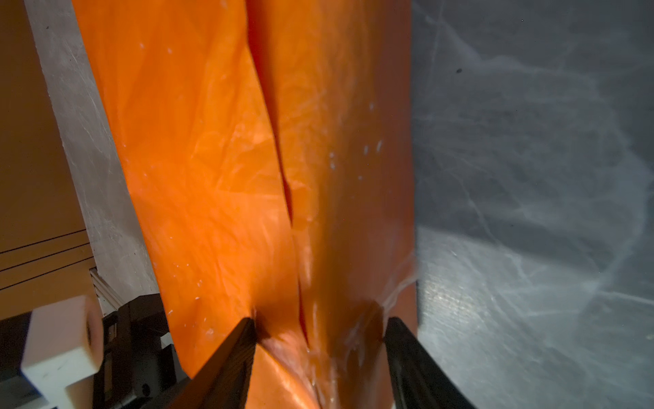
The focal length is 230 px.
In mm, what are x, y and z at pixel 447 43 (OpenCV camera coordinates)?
(57, -65, 102)

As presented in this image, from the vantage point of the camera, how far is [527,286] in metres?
0.107

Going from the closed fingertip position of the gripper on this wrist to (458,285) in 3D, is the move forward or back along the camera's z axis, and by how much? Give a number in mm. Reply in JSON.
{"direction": "forward", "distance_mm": 28}

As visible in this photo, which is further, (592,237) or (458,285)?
(458,285)

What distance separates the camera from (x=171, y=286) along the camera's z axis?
0.133 metres

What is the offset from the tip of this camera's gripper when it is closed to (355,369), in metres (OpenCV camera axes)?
(0.012, 0.006, -0.013)

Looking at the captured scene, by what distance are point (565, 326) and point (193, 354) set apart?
0.189 meters

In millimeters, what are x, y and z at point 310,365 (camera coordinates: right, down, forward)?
(-3, 52, 77)

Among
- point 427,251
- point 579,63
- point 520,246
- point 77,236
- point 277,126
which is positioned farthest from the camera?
point 77,236

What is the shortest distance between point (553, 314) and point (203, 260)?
0.528ft

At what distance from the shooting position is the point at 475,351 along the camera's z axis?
0.415ft

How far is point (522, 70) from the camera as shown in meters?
0.092

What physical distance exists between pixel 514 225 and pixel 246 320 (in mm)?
123

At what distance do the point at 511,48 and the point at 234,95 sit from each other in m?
0.109

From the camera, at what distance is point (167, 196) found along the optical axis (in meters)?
0.104

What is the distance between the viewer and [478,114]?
0.102 metres

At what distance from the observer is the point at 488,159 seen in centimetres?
10.4

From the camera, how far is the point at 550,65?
8.8 centimetres

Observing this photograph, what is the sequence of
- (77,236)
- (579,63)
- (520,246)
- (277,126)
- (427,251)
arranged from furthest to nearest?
(77,236)
(427,251)
(520,246)
(579,63)
(277,126)

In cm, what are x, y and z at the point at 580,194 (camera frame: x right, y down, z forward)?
(10.4, -0.2, 9.1)

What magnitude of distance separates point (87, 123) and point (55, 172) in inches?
8.94

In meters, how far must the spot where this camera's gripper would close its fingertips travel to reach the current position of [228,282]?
0.043

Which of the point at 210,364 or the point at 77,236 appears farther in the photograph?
the point at 77,236

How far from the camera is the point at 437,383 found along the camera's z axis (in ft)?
0.203

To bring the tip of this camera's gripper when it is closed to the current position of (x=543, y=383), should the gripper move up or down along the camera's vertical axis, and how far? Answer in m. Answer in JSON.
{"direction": "down", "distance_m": 0.034}

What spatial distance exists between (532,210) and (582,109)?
39 millimetres

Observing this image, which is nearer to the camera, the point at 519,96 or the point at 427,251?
the point at 519,96
